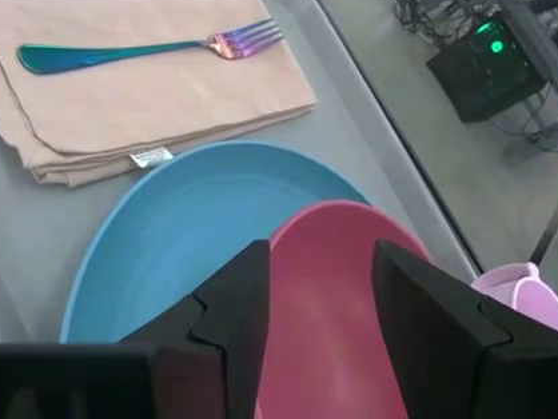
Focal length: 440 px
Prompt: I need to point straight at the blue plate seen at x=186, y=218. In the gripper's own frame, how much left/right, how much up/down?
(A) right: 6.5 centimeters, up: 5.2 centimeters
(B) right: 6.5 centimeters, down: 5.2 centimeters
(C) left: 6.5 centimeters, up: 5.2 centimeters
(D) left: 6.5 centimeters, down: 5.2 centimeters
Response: (D) left: 6.5 centimeters, down: 5.2 centimeters

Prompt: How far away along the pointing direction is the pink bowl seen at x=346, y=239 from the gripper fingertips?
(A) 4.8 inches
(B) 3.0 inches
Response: (A) 4.8 inches

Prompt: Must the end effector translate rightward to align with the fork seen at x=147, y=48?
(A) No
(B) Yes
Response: (A) No

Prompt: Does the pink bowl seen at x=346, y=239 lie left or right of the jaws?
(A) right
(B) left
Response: (A) right

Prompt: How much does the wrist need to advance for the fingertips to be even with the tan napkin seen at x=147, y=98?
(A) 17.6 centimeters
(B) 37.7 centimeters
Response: (A) 17.6 centimeters

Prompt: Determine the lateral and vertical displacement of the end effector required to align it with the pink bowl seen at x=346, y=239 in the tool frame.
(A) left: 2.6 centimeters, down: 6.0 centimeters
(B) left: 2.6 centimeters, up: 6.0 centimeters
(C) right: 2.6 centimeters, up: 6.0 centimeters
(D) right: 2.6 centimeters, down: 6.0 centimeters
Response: (D) right: 2.6 centimeters, down: 6.0 centimeters

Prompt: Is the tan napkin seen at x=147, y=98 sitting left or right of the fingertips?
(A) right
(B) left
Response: (B) left

